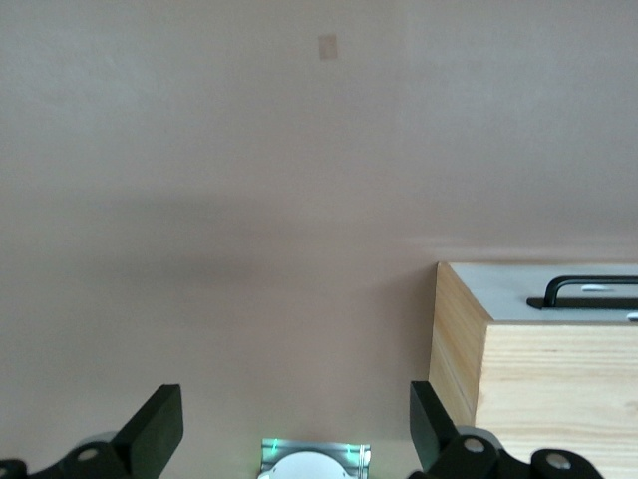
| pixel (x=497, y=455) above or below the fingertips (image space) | below |
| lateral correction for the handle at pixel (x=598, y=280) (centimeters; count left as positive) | -30.7 |
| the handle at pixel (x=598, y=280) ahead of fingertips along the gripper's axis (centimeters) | 24.9 |
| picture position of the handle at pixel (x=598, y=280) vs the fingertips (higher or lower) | higher |
